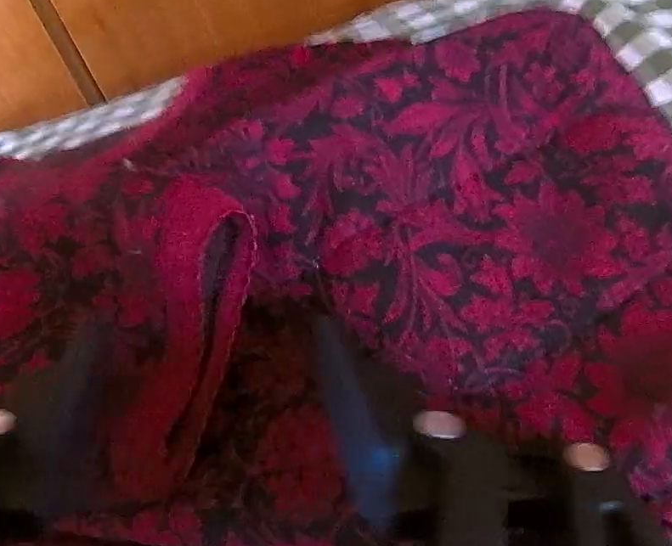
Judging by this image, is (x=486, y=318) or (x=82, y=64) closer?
(x=486, y=318)

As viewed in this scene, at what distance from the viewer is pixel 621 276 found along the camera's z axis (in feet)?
0.390

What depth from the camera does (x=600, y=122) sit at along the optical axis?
0.145m

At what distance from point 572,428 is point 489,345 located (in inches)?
1.12

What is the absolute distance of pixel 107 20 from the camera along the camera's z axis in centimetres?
35.0

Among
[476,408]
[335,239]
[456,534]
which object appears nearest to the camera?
[456,534]

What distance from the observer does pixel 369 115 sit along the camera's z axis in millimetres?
164

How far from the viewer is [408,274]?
0.445 ft

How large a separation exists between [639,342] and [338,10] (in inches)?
14.18

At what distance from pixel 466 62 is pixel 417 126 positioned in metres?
0.031

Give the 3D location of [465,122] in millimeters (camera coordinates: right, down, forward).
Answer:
(42, -45, 157)

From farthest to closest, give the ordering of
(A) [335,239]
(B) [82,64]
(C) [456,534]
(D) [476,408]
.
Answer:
(B) [82,64]
(A) [335,239]
(D) [476,408]
(C) [456,534]

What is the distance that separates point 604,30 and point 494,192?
0.173 metres

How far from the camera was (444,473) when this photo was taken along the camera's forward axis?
0.261 ft

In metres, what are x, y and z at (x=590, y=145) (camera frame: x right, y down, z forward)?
(0.078, -0.034, 0.141)

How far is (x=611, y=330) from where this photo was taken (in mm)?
114

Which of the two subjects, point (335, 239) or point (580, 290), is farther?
point (335, 239)

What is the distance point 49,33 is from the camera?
1.134ft

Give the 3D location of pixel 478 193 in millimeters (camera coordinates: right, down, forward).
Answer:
(41, -21, 144)

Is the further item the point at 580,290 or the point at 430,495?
the point at 580,290

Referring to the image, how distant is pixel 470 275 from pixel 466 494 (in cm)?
6.6

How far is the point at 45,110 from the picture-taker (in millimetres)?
395

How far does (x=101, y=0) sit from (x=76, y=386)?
367mm
